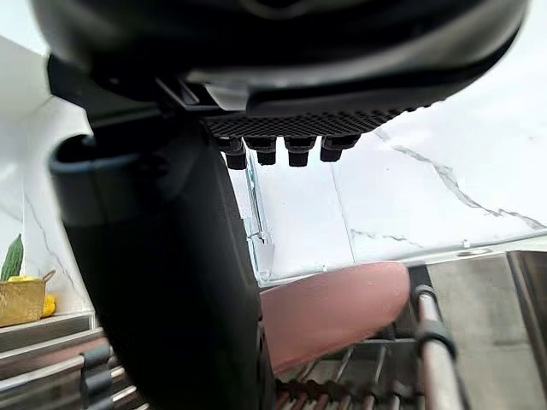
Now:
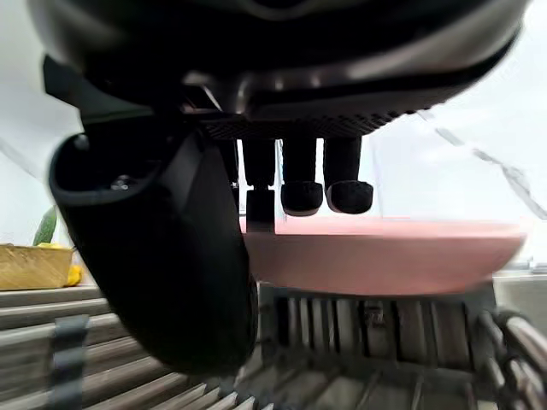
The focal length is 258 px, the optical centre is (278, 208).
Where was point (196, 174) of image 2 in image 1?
on the gripper
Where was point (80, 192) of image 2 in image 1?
on the gripper
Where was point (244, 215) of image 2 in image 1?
hidden
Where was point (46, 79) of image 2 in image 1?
on the gripper
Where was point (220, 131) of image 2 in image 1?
on the gripper
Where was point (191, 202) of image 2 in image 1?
on the gripper
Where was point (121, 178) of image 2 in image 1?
on the gripper
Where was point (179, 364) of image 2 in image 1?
on the gripper
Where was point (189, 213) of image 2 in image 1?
on the gripper
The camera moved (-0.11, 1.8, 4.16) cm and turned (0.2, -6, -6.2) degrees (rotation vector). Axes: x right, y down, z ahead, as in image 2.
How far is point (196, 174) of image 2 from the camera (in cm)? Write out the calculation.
Match in image 1: it moves with the camera, so can't triangulate
Depth ≈ 5.4 cm
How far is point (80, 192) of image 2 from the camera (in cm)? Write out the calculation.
Match in image 1: it moves with the camera, so can't triangulate
Depth ≈ 4.6 cm
